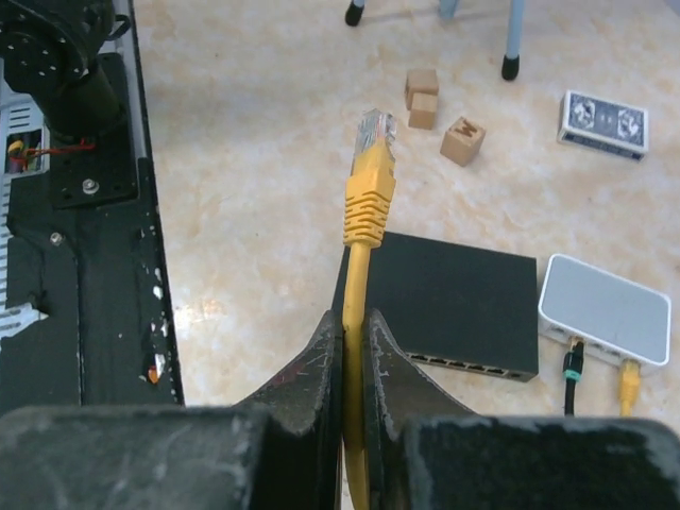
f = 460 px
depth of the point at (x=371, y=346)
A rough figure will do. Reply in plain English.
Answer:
The depth is 4 inches.
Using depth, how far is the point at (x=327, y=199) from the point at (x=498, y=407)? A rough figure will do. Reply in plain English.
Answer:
I get 9 inches.
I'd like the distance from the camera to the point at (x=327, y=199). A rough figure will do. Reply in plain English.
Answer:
17 inches, roughly.
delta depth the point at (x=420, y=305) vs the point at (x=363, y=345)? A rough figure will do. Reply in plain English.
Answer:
The gap is 9 inches.
